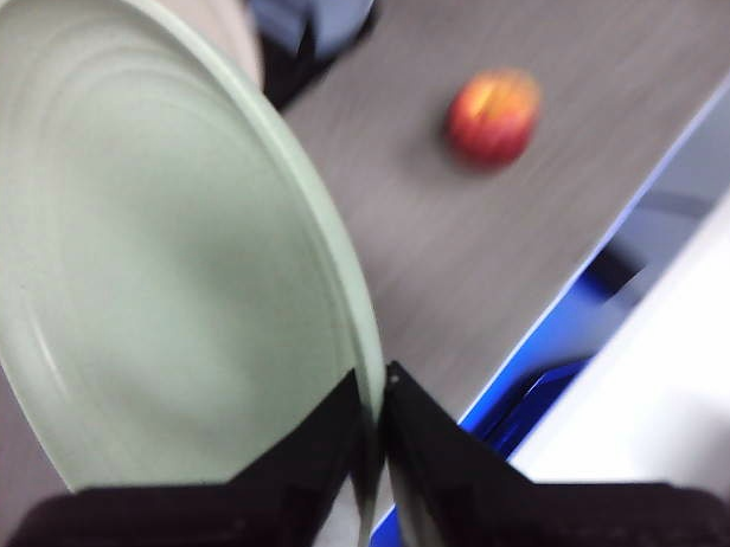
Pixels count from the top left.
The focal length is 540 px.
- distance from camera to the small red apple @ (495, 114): 441 mm.
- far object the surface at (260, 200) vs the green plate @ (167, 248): The green plate @ (167, 248).
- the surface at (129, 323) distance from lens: 183 mm.
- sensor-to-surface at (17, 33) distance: 154 mm.
